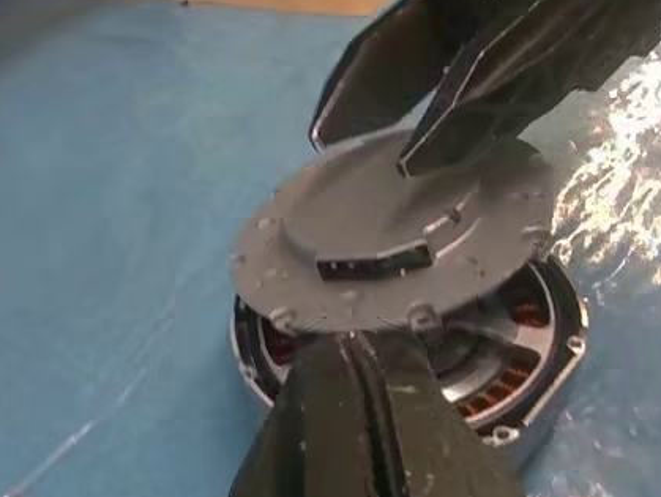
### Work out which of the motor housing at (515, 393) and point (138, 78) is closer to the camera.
The motor housing at (515, 393)

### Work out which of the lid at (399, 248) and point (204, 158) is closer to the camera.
The lid at (399, 248)

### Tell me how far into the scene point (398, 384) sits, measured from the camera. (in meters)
About 0.077 m

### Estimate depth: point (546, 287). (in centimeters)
About 16.3 cm

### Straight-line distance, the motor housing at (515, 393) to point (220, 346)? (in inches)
About 3.9 in

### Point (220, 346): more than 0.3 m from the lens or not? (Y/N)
N

